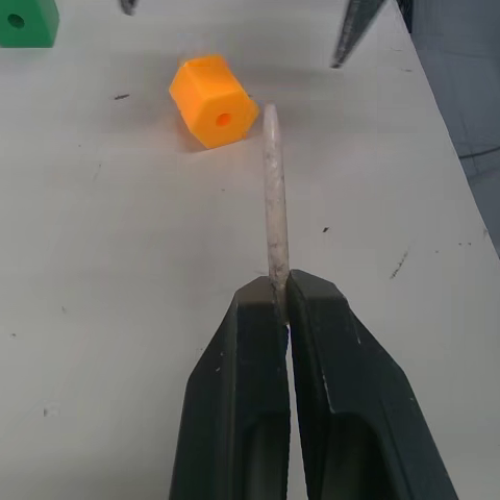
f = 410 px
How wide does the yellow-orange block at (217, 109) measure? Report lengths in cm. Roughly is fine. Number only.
3
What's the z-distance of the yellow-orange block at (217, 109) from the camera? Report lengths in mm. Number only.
166
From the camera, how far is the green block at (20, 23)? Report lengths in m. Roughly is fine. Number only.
0.21
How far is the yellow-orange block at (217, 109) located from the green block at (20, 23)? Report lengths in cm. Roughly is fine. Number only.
13
